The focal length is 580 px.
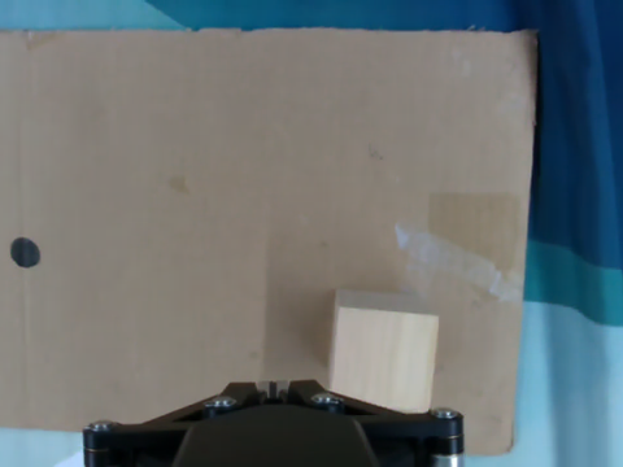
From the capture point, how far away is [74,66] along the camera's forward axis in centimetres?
40.5

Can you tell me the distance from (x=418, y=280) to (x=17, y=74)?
12.46 inches

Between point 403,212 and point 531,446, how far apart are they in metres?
0.192

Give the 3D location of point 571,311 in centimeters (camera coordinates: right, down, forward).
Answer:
(17.5, 5.3, 40.8)

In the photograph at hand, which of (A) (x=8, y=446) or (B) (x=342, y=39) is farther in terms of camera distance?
(A) (x=8, y=446)

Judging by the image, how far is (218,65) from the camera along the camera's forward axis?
40.4cm

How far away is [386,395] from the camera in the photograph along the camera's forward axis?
1.171 feet

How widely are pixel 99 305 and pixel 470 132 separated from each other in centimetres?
28.7

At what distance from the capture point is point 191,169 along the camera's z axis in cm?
40.8

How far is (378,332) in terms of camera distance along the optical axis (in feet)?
1.161

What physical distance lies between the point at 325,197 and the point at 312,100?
6.7 centimetres

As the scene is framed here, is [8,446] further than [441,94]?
Yes

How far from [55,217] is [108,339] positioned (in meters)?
0.096

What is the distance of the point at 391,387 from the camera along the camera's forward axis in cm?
35.6

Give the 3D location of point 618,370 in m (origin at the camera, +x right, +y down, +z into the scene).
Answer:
(0.199, 0.089, 0.393)

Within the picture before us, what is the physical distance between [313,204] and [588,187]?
0.575ft

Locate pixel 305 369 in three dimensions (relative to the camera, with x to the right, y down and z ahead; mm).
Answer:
(-4, 97, 419)

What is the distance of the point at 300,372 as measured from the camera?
419 mm

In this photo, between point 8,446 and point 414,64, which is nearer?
point 414,64

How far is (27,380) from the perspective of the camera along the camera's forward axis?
16.64 inches

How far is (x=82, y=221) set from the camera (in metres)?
0.411
